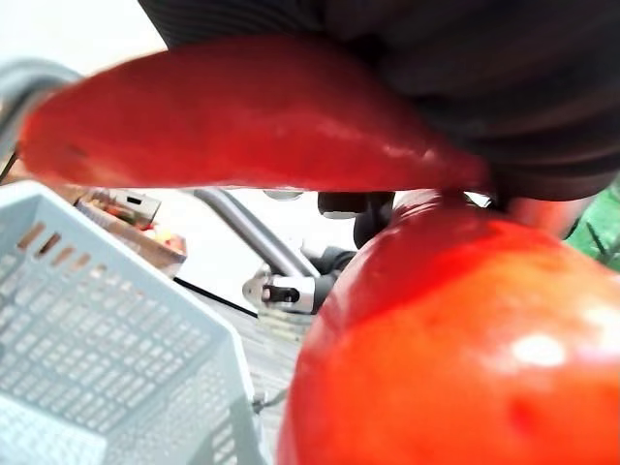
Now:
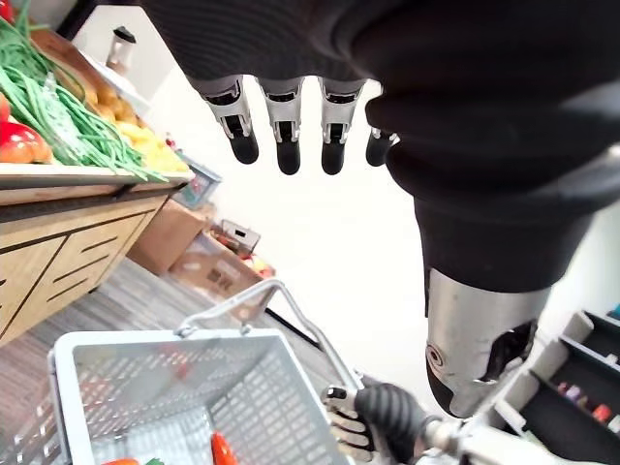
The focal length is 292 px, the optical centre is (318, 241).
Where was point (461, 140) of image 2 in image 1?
on the gripper
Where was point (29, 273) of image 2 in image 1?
out of view
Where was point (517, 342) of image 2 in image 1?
moved
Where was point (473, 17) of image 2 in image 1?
on the gripper
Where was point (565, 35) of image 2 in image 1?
on the gripper
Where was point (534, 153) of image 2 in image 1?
on the gripper
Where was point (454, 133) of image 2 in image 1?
on the gripper
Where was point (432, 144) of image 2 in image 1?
on the gripper
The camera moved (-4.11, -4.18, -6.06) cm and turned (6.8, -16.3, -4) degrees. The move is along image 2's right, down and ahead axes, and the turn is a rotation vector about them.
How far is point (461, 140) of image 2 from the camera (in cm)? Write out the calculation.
In image 1: it moves with the camera, so can't triangulate
Depth: about 6.1 cm
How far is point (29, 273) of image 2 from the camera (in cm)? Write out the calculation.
In image 1: out of view, so can't triangulate
Depth: about 66.0 cm
